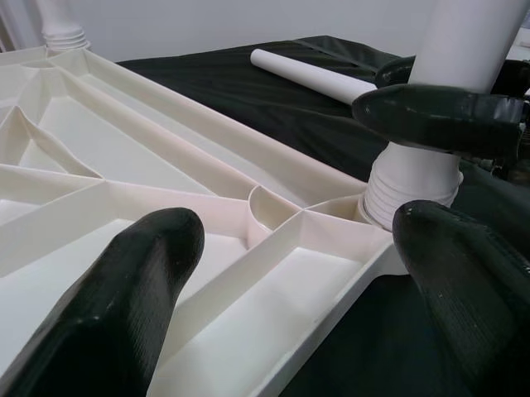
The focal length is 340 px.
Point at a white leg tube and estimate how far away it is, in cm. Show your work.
Location: (63, 33)
Endpoints: (42, 27), (75, 20)
Span in pixels = sqrt((75 - 42)^2 + (27 - 20)^2) = 34 px
Actual span ≈ 3.8 cm
Distance = focal length * actual span / span in pixels = 340 * 3.8 / 34 = 38.0 cm
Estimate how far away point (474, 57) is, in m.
0.136
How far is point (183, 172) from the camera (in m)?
0.253
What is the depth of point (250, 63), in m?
0.500
